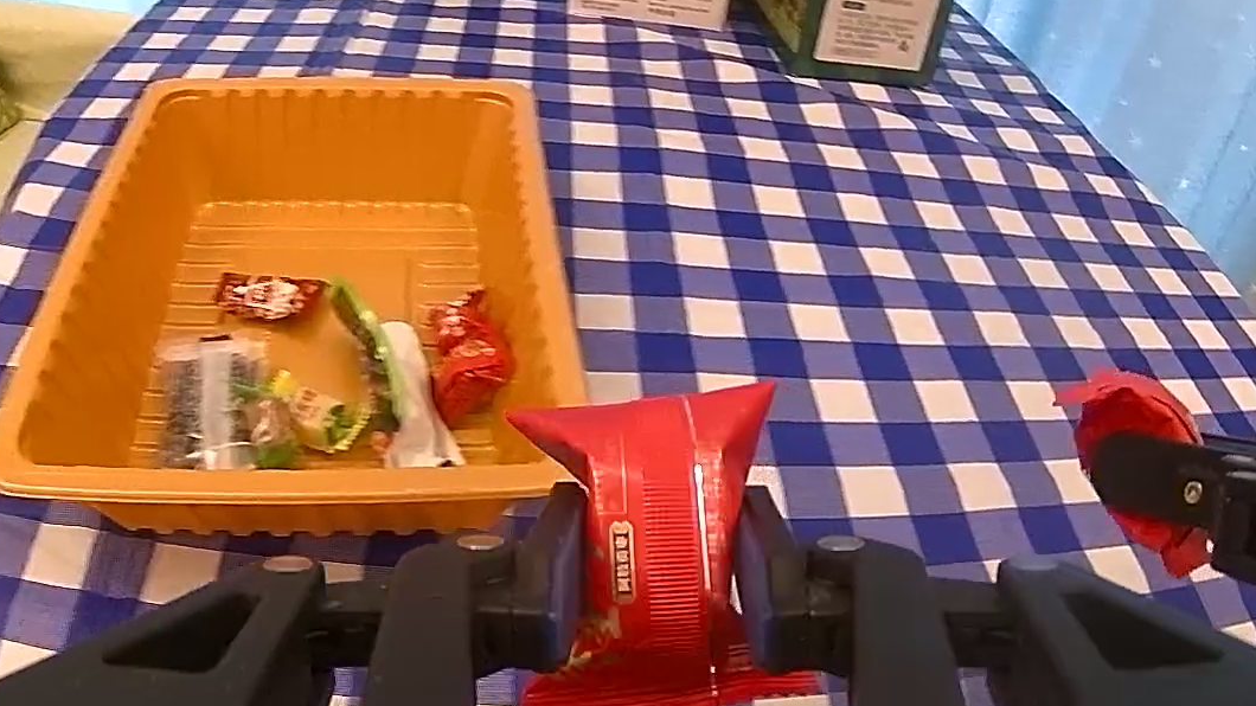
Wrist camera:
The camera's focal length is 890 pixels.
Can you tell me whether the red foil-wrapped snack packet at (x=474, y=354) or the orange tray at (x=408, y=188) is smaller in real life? red foil-wrapped snack packet
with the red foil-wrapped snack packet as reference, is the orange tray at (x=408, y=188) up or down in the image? up
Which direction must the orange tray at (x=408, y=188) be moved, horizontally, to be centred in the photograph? right
